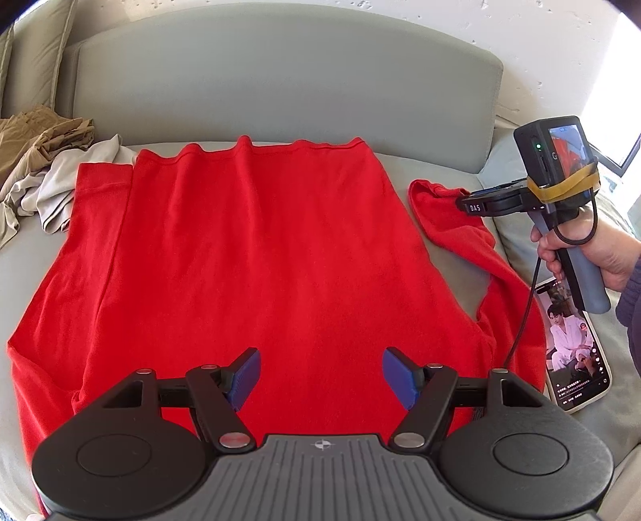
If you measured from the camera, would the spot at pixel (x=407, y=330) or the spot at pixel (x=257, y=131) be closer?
The spot at pixel (x=407, y=330).
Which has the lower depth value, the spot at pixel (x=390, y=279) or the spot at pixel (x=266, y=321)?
The spot at pixel (x=266, y=321).
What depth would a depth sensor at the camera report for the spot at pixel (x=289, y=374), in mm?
Approximately 218 mm.
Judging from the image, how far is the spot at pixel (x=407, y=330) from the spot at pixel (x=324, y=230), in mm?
Approximately 141 mm.
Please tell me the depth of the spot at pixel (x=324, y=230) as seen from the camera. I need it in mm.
Approximately 323 mm.
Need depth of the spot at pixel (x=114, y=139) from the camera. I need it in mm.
Approximately 349 mm.
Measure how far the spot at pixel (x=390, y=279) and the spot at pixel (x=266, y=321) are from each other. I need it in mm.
Approximately 129 mm.
